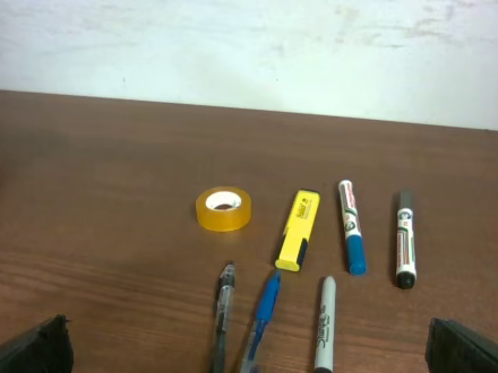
I need to move sideways to line up with the yellow tape roll at (224, 201), and the move is 3.1 cm left.
With the gripper as reference, the blue-capped marker at (352, 230) sits to the right.
To grasp the yellow highlighter at (302, 216), the jaws have to slide right.
For the fingertips to be even with the yellow tape roll at (224, 201), the arm must advance 27.7 cm.
Ignoring sideways offset, the yellow highlighter at (302, 216) is ahead of the fingertips along the gripper's pointing direction by 25.7 cm.
